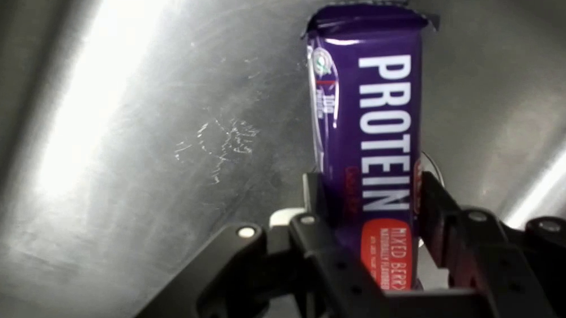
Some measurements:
- Tell me the distance between the camera and the flat purple protein bar seen at (371, 95). Answer in cm.
- I'd say 13.4 cm.
- Is the point at (405, 150) more than 20 cm from where the picture was taken? Write 1 for yes and 0 for no.
- 0
- How far does the point at (330, 262) lie from the point of view of this shot (cm)?
- 9.8 cm.
- What's the depth of the point at (190, 183) in this frame (cm)?
- 31.6 cm or so.
- Depth of the point at (322, 81) from the viewer (cm)?
- About 13.7 cm from the camera.
- How far back from the lens is the point at (177, 11) (cm)?
- 27.0 cm from the camera.
- distance from the point at (190, 183) to the flat purple protein bar seen at (371, 95) (cm)?
- Roughly 21.1 cm.
